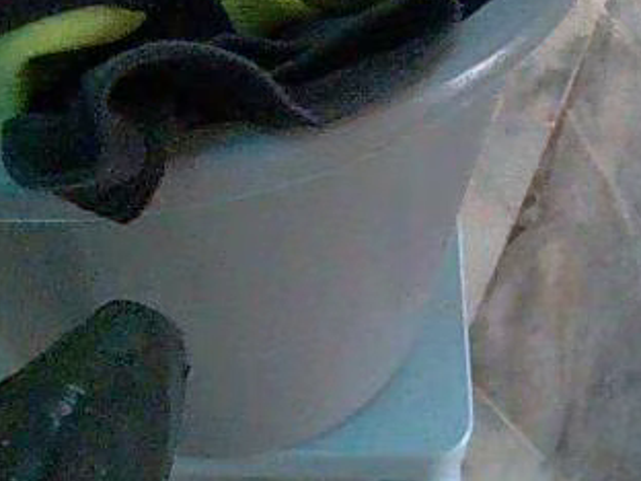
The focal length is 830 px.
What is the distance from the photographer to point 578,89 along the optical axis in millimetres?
985

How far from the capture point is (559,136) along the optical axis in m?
0.945

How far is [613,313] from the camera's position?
2.687 feet

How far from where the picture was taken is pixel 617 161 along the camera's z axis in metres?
0.923

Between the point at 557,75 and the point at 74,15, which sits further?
the point at 557,75

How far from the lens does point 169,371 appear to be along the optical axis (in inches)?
3.85

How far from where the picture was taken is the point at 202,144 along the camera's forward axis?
174mm

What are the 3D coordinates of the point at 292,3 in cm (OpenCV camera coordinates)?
(-0.7, -6.5, 23.4)

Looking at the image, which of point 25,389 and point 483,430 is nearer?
point 25,389

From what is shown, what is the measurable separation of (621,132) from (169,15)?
836 millimetres

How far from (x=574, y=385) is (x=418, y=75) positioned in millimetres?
652

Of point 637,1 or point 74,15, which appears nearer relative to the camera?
point 74,15

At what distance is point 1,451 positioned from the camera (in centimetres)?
6.9

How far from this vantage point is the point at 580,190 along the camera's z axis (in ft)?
2.963

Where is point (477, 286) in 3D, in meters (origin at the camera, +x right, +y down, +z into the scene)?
(0.161, 0.047, 0.840)

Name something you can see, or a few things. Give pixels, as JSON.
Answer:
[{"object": "laundry basin", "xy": [329, 301]}]

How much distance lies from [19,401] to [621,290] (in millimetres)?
829

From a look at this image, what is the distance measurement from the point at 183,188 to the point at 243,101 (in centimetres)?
2.3
